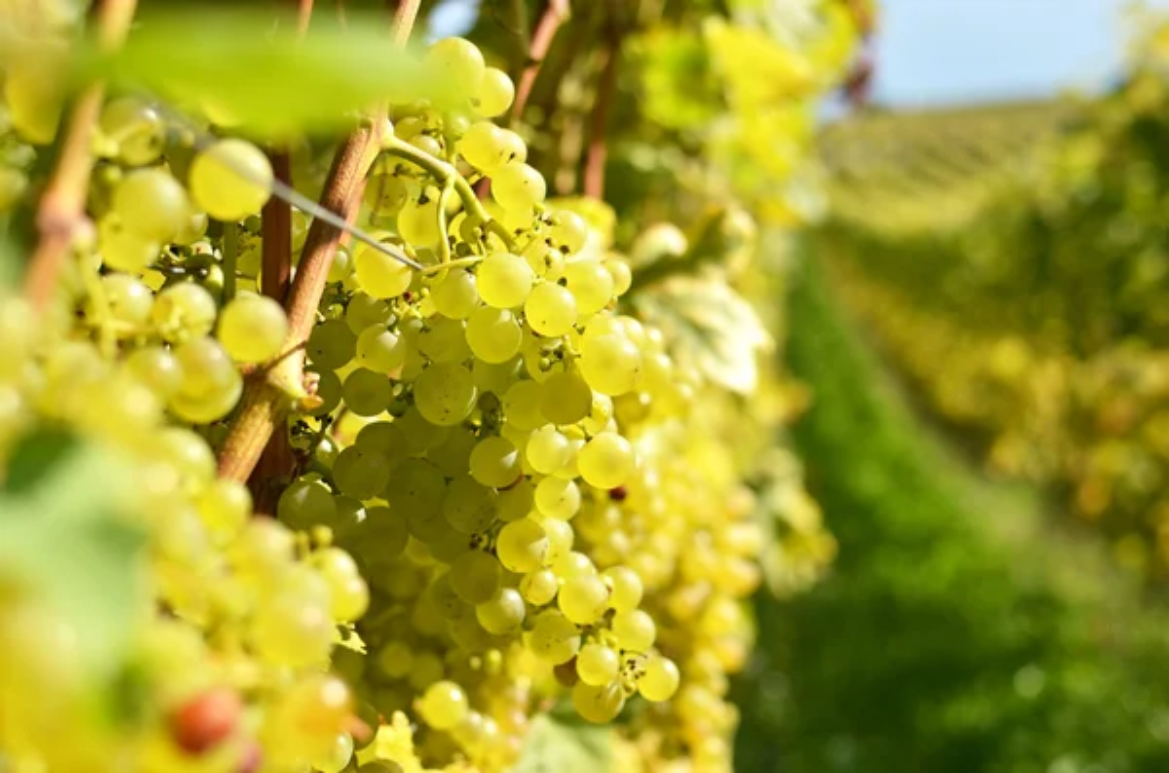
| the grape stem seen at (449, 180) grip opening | 0.3 centimetres. |
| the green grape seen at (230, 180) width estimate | 1.4 centimetres. |
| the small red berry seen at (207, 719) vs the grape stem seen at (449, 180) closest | The small red berry. |
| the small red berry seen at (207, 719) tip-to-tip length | 1.1 centimetres. |
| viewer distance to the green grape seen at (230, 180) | 30.4 centimetres. |
